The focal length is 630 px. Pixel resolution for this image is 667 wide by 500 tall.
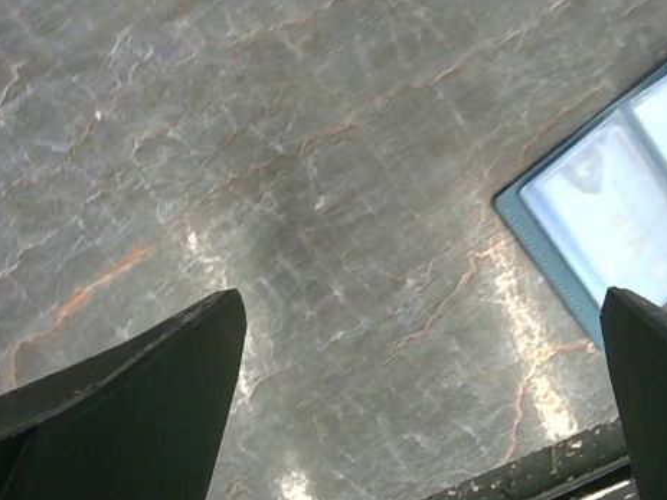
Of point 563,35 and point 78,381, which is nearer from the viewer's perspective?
point 78,381

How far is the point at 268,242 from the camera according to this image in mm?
306

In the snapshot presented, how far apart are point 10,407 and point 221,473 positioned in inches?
9.52

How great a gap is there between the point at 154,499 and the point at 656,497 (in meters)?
0.088

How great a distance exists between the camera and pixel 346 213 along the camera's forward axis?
0.307 meters

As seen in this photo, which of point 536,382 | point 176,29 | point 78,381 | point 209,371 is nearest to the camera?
point 78,381

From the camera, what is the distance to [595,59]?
305 millimetres

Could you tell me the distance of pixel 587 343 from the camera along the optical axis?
0.317 metres

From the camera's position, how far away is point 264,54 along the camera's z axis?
29.9 centimetres

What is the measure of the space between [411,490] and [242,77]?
221 millimetres

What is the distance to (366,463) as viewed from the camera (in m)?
0.318

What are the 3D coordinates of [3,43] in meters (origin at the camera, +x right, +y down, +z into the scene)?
(-0.143, -0.091, 0.294)

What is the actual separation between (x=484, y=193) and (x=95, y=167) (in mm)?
183

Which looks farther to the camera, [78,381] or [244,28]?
[244,28]

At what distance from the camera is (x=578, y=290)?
309 mm

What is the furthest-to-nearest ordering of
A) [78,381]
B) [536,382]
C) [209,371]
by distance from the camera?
[536,382] → [209,371] → [78,381]

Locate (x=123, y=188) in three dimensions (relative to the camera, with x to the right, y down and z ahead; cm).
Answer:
(-9.4, -2.9, 30.2)

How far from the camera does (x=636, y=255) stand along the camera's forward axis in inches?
11.94

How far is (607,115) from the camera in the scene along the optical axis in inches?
11.94

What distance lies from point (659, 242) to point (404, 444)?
168 millimetres

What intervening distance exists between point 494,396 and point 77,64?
0.836 feet

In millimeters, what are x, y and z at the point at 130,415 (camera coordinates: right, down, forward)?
(-29, 24, 98)

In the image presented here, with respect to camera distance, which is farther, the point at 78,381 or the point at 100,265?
the point at 100,265
